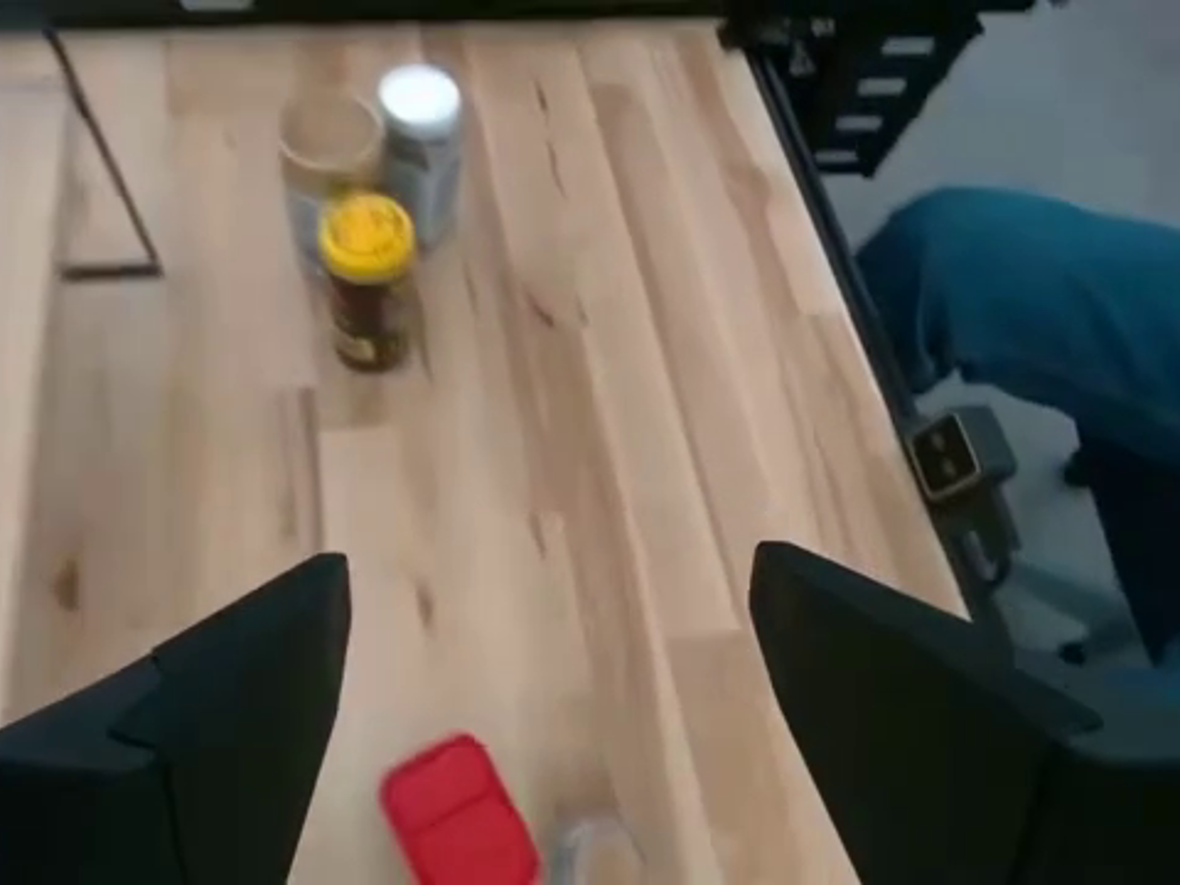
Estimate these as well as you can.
Question: Not the length, the width: how wide is the yellow-lidded jar at (367, 229)? A rough figure will do.
Answer: 4 centimetres

Question: What is the Euclidean distance between the yellow-lidded jar at (367, 229) and the white-lidded jar at (416, 97)?
(A) 20 centimetres
(B) 2 centimetres
(C) 5 centimetres
(D) 10 centimetres
Answer: (D) 10 centimetres

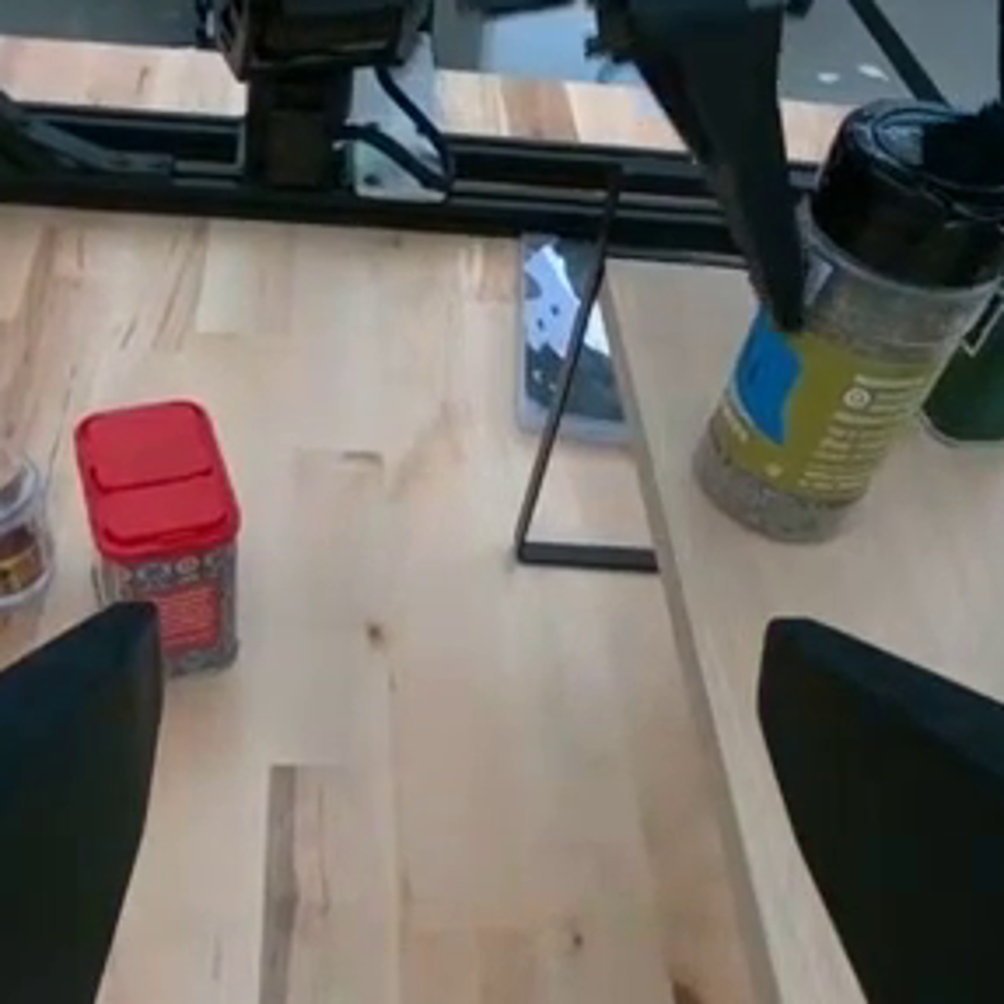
Question: Not the length, the width: how wide is the lid at (152, 463)?
(A) 19 centimetres
(B) 2 centimetres
(C) 5 centimetres
(D) 9 centimetres
Answer: (C) 5 centimetres

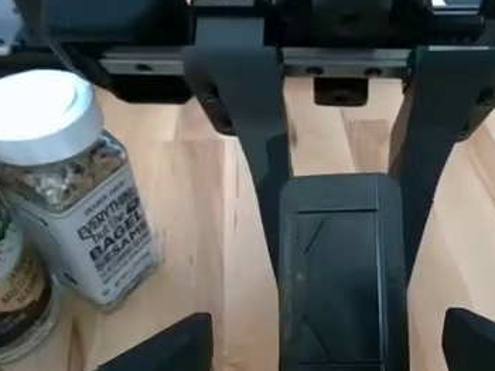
Question: Not the length, the width: how wide is the white-lidded jar at (62, 173)?
(A) 5 centimetres
(B) 3 centimetres
Answer: (A) 5 centimetres

